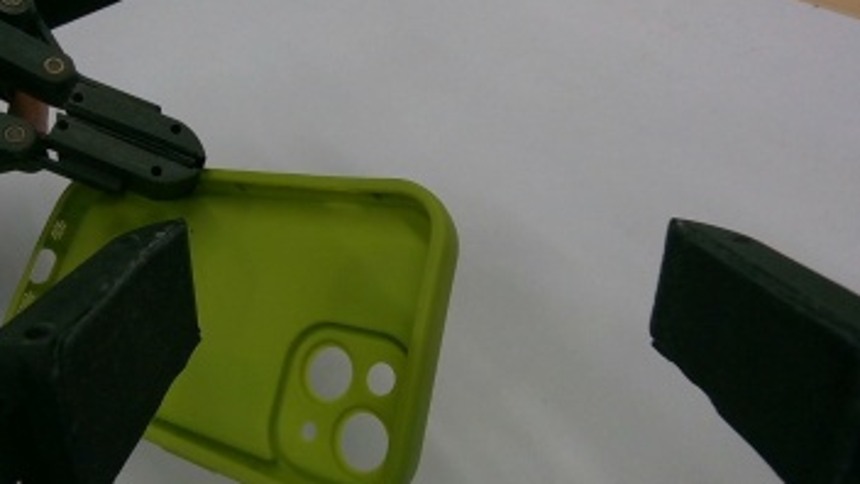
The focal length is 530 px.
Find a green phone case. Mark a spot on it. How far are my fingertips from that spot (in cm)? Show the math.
Where the fingertips would meet: at (419, 240), depth ≈ 11.2 cm
Green phone case: at (294, 411), depth ≈ 13.0 cm
Forward = object depth - fingertip depth = 13.0 - 11.2 = 1.8 cm
Right of the fingertips ≈ -2.9 cm
Down from the fingertips ≈ 4.3 cm
Straight-line distance = √(forward² + right² + down²) = √(1.8² + (-2.9)² + 4.3²) = 5.5 cm
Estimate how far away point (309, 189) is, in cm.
14.1
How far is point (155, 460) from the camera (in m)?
0.205
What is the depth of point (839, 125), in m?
0.262
